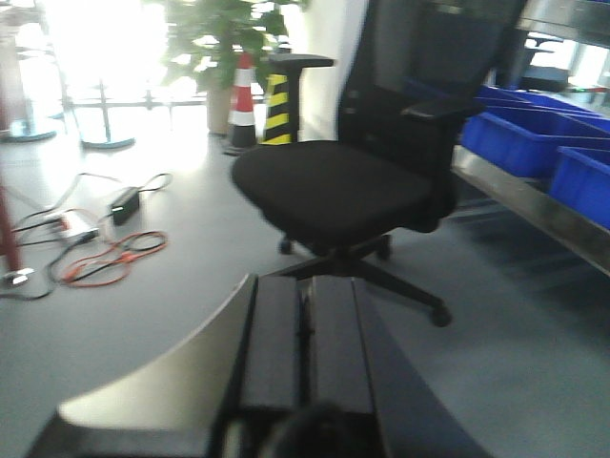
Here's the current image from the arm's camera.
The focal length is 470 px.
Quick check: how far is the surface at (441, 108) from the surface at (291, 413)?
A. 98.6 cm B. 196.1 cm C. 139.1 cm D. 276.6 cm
A

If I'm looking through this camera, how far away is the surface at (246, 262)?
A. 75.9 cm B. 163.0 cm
B

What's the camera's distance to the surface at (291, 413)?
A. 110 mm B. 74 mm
B

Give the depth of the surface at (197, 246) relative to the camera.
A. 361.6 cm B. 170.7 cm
B

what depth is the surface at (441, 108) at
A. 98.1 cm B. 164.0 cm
A

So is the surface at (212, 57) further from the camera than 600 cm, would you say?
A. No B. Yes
A

